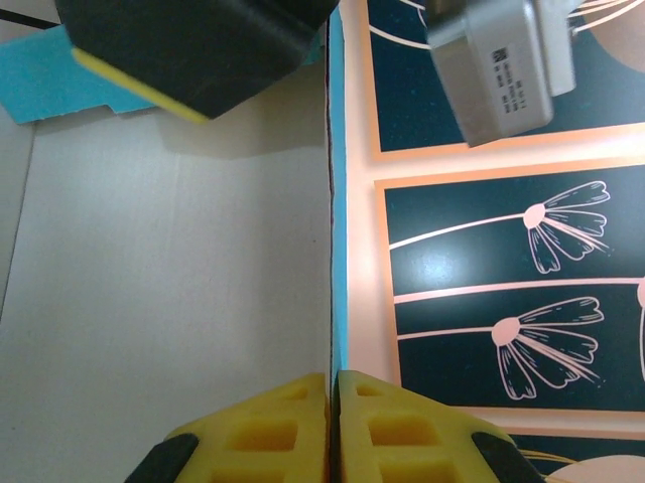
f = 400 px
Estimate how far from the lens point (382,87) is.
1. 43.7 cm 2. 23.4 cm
1.
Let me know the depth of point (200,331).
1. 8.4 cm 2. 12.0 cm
2.
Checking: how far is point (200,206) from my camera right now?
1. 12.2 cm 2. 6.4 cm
1.
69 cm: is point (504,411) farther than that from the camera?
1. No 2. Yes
1.
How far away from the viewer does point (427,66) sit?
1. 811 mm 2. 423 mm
2.
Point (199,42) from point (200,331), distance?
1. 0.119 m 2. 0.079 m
2.
